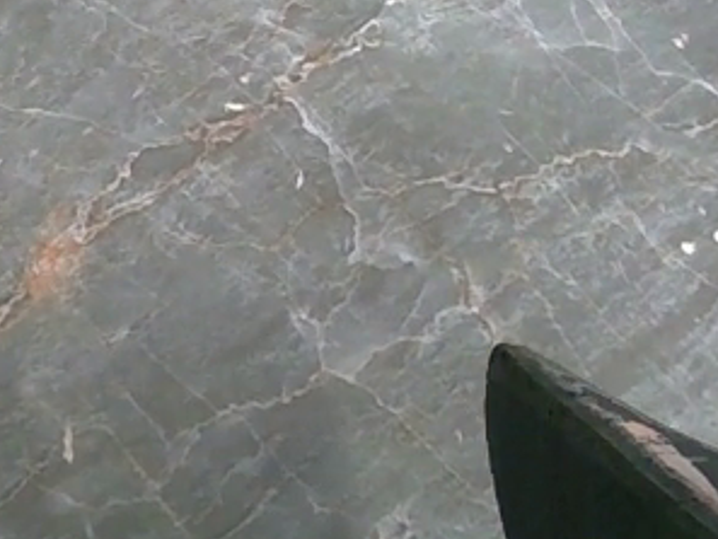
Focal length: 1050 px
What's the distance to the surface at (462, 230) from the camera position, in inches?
Looks like 8.5 in.
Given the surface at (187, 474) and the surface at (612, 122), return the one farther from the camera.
The surface at (612, 122) is the farther one.
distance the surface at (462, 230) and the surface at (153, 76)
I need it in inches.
The distance is about 2.9 in.
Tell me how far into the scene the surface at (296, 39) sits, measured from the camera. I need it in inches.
About 9.0 in from the camera.
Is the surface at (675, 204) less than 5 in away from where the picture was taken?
No
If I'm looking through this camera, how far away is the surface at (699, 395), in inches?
That's 8.3 in.
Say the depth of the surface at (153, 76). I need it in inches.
Estimated at 8.7 in.
